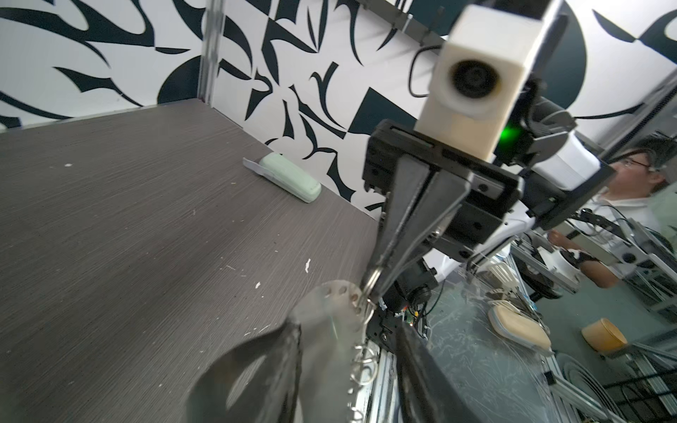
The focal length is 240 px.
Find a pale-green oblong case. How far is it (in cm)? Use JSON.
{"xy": [289, 181], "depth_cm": 62.4}
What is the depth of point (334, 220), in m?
0.65
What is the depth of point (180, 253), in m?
0.41
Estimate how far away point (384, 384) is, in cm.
41.4
